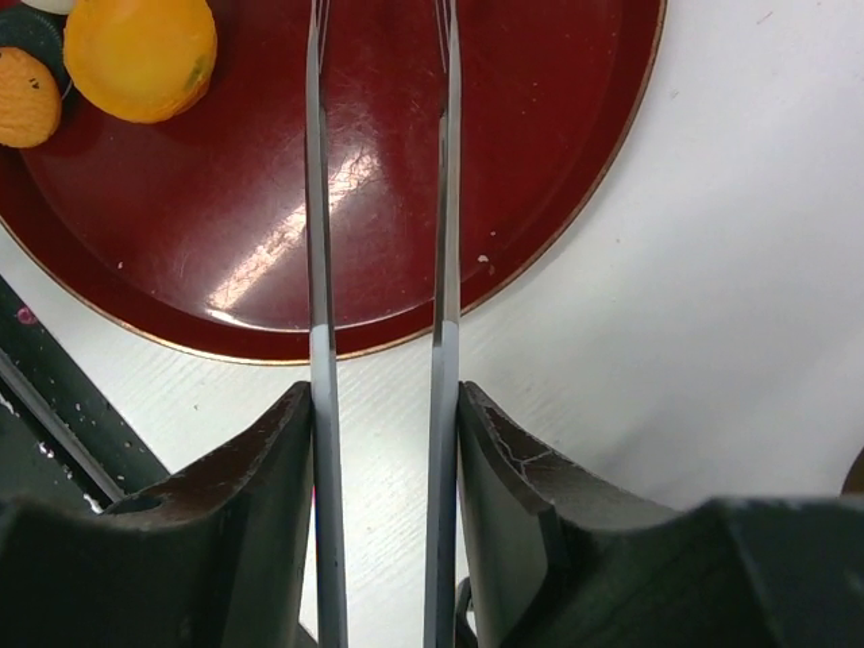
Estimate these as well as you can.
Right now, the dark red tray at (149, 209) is 174 mm from the gripper tips.
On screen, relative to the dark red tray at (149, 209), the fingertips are lower.
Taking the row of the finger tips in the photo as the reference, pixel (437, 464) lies below it.
